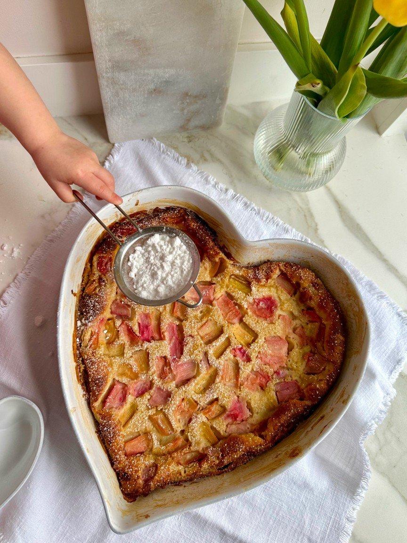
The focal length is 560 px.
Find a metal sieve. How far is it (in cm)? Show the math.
Location: (139, 240)
Endpoints: (72, 191), (201, 300)
Size in the image = √((201 - 72)² + (300 - 191)²) = 169 px
True size ≈ 15.1 cm
Distance = focal length × true size / size in the image = 560 × 15.1 / 169 = 50.0 cm
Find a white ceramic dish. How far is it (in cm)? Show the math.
Location: (267, 460)
Endpoints: (118, 531), (275, 240)
Size in the image = √((275 - 118)² + (531 - 240)²) = 331 px
True size ≈ 28.7 cm
Distance = focal length × true size / size in the image = 560 × 28.7 / 331 = 48.6 cm
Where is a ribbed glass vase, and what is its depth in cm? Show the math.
Location: (300, 145)
Endpoints: (257, 163), (362, 115)
Size in the image = √((362 - 257)² + (163 - 115)²) = 115 px
True size ≈ 11.8 cm
Distance = focal length × true size / size in the image = 560 × 11.8 / 115 = 57.5 cm
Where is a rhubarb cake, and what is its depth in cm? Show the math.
Location: (202, 360)
Endpoints: (89, 404), (338, 306)
Size in the image = √((338 - 89)² + (404 - 306)²) = 268 px
True size ≈ 24.2 cm
Distance = focal length × true size / size in the image = 560 × 24.2 / 268 = 50.6 cm
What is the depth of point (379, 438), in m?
0.549
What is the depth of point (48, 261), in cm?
54.9
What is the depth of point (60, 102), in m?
0.596
